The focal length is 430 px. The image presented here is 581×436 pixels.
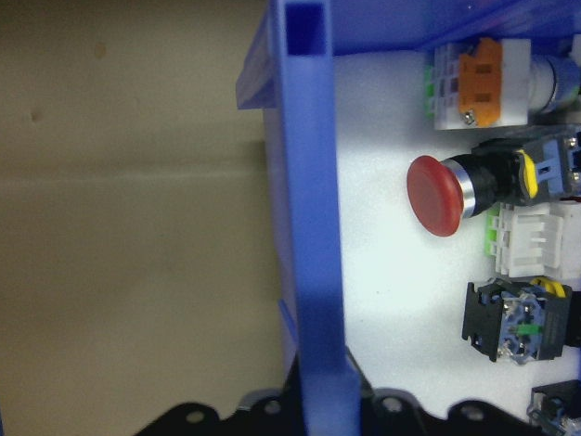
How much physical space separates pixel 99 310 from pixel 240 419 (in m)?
0.211

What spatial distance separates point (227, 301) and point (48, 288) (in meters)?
0.118

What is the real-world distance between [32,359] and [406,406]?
27.5 centimetres

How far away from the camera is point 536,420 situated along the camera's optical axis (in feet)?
0.870

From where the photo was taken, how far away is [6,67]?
264 mm

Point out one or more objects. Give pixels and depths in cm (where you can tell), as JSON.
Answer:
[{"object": "red mushroom button", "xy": [437, 194]}, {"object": "orange-capped switch", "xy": [482, 83], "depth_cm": 19.6}]

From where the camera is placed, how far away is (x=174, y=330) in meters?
0.295

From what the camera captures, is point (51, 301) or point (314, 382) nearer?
point (314, 382)

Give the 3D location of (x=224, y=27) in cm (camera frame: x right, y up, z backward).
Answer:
(-4.2, 12.0, -27.0)

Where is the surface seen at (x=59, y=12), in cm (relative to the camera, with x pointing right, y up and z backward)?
(-14.1, 12.6, -26.2)

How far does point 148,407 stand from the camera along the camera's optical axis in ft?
0.987

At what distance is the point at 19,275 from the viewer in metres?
0.281

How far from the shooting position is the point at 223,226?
0.288m

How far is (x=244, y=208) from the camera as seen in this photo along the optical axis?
0.287 m

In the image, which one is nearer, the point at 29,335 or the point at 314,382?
the point at 314,382

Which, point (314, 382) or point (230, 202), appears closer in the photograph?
point (314, 382)

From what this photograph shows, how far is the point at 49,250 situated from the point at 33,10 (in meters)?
0.149

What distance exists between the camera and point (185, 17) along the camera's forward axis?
268 mm
